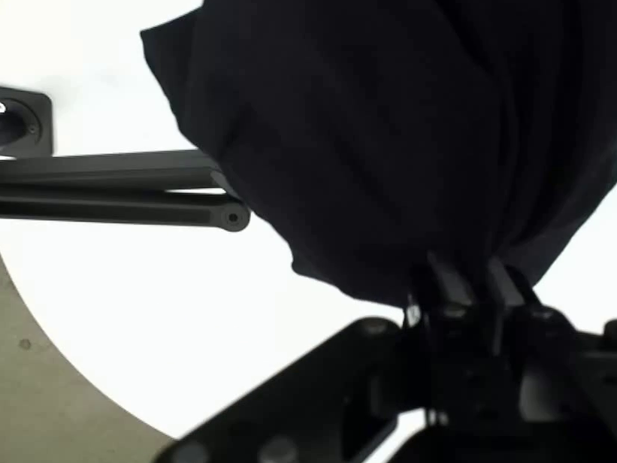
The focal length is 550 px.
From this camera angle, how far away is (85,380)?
1634 millimetres

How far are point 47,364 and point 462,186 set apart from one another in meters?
1.692

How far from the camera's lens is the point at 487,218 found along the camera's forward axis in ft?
0.485

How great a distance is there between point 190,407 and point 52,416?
1.125 meters

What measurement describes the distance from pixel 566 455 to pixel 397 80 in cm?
10.1

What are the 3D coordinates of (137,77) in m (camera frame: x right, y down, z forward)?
(-0.181, -0.165, 0.610)

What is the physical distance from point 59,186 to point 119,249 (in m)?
0.277

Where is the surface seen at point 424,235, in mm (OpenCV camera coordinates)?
(34, 1, 159)

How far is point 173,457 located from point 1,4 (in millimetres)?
627

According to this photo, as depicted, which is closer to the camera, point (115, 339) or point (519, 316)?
point (519, 316)

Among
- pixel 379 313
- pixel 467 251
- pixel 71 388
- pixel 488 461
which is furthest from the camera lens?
pixel 71 388

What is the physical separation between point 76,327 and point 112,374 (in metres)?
0.083

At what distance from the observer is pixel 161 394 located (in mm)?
775

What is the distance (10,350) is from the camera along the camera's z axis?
5.235ft

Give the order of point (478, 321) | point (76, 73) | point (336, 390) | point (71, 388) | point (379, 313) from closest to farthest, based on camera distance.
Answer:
point (336, 390), point (478, 321), point (76, 73), point (379, 313), point (71, 388)

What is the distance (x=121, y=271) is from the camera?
0.703 metres

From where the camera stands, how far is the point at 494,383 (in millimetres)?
95

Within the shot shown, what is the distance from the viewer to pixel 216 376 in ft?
2.468

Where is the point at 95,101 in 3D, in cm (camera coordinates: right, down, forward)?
(-23.1, -14.2, 62.5)

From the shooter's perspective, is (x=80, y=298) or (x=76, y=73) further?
(x=80, y=298)

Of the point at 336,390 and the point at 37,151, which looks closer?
the point at 336,390

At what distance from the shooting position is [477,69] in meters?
0.140

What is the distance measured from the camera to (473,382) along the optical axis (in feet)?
0.312
